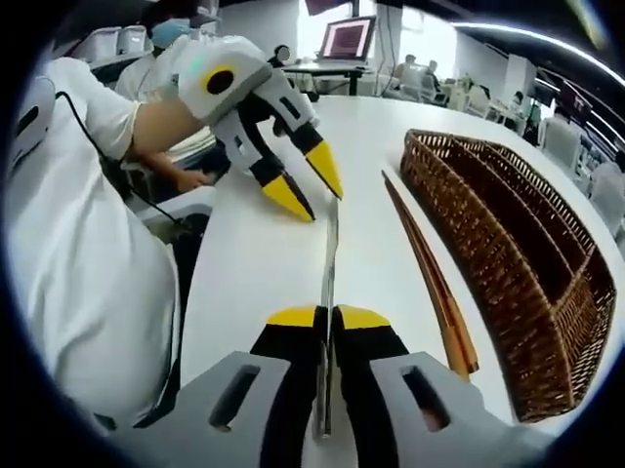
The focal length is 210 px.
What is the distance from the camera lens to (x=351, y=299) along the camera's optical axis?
133 millimetres

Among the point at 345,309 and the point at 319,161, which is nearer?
the point at 345,309

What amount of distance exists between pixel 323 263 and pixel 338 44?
3.052ft

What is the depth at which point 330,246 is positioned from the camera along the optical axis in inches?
6.54

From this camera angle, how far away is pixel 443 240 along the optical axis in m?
0.17

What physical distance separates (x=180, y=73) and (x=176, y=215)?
337 millimetres

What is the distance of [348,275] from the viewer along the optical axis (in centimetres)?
14.7

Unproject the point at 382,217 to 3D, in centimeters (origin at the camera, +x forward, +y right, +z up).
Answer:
(19.3, 5.6, 0.3)

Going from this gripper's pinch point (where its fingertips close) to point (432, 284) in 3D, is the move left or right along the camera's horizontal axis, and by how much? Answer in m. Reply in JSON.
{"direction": "right", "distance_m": 0.072}

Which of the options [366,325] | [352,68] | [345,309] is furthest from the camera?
[352,68]

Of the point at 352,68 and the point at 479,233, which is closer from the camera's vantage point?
the point at 479,233

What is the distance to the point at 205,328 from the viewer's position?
108mm

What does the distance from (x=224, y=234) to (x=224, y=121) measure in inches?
4.11

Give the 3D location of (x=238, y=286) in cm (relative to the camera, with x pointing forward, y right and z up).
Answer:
(13.6, -6.1, -4.7)

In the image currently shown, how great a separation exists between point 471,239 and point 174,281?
336 millimetres

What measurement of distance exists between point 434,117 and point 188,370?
0.76 meters

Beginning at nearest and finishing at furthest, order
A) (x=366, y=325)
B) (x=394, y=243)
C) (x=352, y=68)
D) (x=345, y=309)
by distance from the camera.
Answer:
(x=366, y=325) < (x=345, y=309) < (x=394, y=243) < (x=352, y=68)

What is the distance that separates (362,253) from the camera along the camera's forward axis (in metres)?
0.16

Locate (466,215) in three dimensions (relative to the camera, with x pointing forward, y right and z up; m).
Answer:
(0.141, 0.117, 0.004)

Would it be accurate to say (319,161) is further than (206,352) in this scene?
Yes

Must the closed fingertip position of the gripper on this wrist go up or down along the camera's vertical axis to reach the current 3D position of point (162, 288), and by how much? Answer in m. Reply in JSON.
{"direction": "down", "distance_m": 0.027}

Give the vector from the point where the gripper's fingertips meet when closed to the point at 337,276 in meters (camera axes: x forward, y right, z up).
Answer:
(0.019, -0.001, 0.015)

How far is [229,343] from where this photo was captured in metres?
0.10

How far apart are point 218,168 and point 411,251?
0.83 metres

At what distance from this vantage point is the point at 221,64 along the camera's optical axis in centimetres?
9.8

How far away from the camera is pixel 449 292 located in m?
0.13

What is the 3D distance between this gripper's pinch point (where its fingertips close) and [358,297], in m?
0.01
